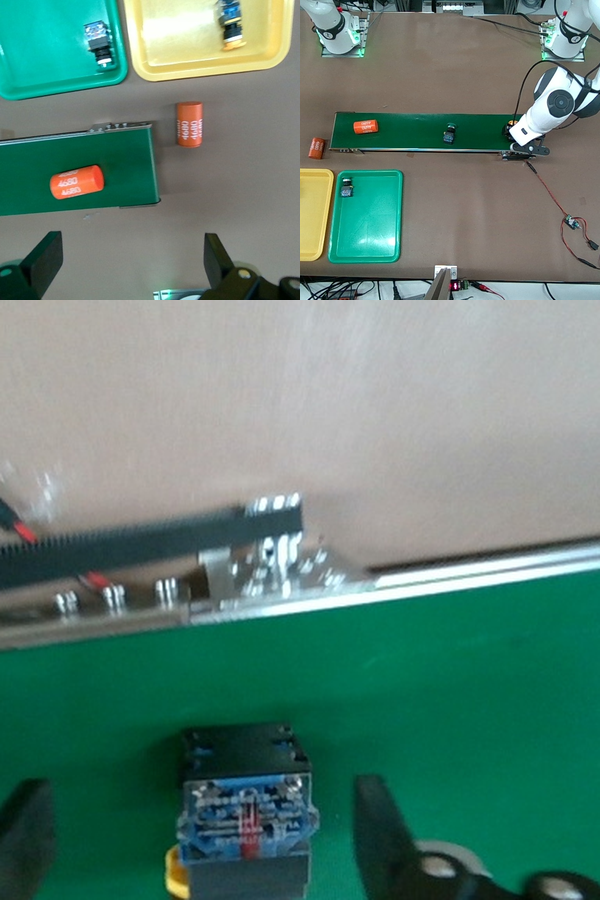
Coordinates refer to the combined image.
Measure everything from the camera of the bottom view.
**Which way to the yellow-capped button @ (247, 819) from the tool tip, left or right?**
Right.

